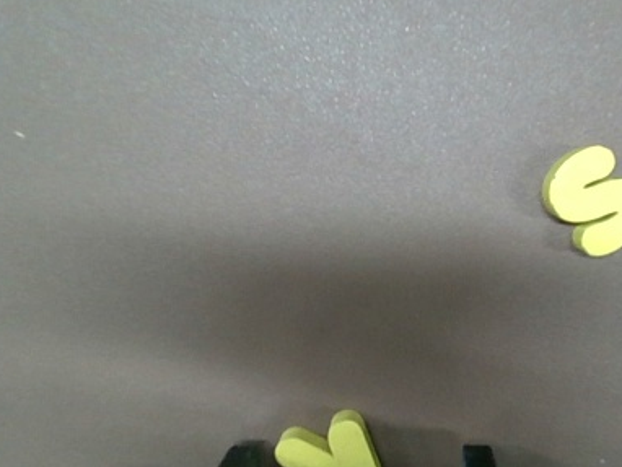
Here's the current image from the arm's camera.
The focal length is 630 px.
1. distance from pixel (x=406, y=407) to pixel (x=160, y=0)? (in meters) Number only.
0.114
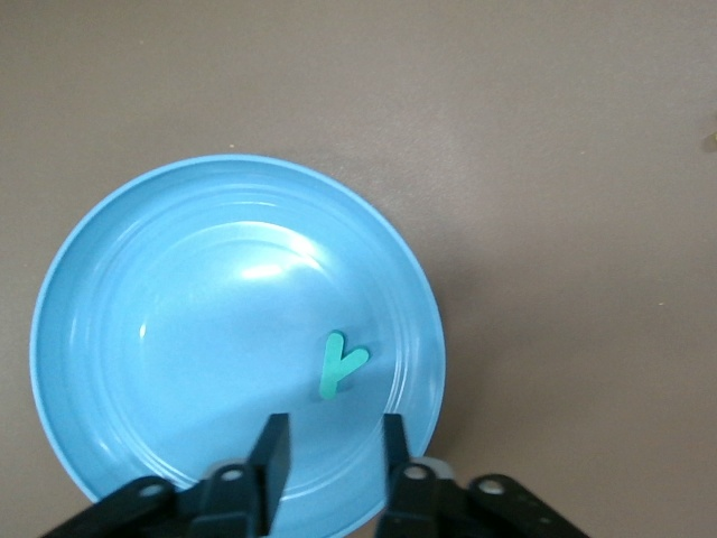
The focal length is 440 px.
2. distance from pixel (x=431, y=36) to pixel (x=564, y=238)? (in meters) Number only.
0.123
